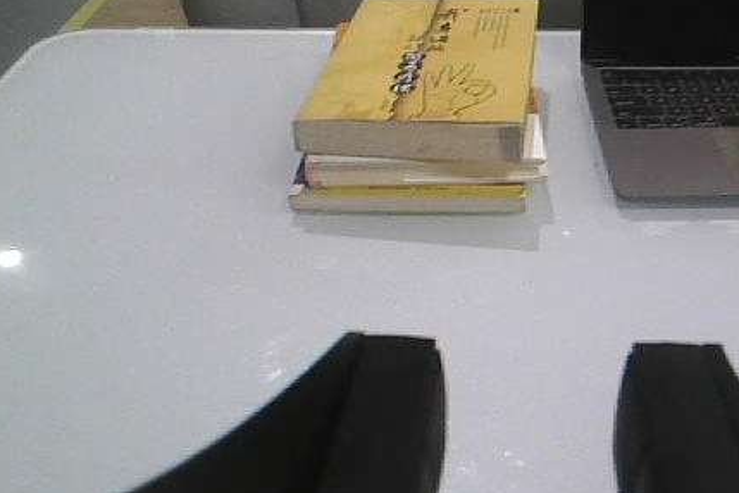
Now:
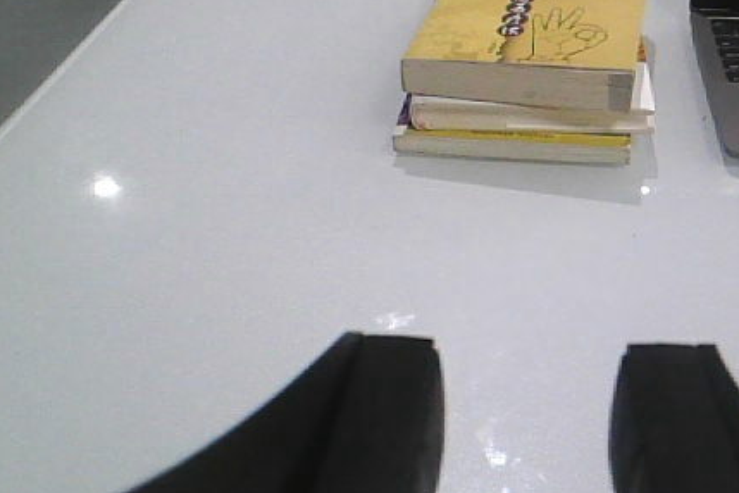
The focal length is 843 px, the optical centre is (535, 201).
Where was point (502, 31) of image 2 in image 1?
[394, 90]
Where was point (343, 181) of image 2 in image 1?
[238, 245]
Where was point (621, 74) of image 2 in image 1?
[510, 127]
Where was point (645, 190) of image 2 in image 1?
[542, 236]
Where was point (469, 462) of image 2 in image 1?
out of view
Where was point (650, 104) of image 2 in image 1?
[541, 153]
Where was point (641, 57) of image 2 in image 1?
[531, 109]
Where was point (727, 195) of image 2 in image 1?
[619, 238]
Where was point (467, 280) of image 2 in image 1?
hidden
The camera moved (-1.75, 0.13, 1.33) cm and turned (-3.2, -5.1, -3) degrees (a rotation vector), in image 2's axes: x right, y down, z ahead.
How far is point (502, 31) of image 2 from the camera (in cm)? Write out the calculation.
In image 1: (394, 90)
Lens distortion: small
Corrected for the turn = (394, 90) rotated by (3.2, 5.1, 3) degrees = (476, 38)
Parallax in x = 476 - 502 = -26 px
Pixels from centre = 476 - 535 = -59 px
Depth = (focal length × move right - pixels from centre × move ahead) / parallax = (843 × (-1.75) - (-59) × 1.33) / (-26) = (-1475.25 - (-78.47)) / (-26) = -1396.78 / (-26) = 53.7 cm
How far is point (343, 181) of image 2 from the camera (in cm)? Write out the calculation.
In image 1: (238, 245)
Lens distortion: small
Corrected for the turn = (238, 245) rotated by (3.2, 5.1, 3) degrees = (320, 184)
Parallax in x = 320 - 343 = -23 px
Pixels from centre = 320 - 535 = -215 px
Depth = (focal length × move right - pixels from centre × move ahead) / parallax = (843 × (-1.75) - (-215) × 1.33) / (-23) = (-1475.25 - (-285.95)) / (-23) = -1189.3 / (-23) = 51.7 cm
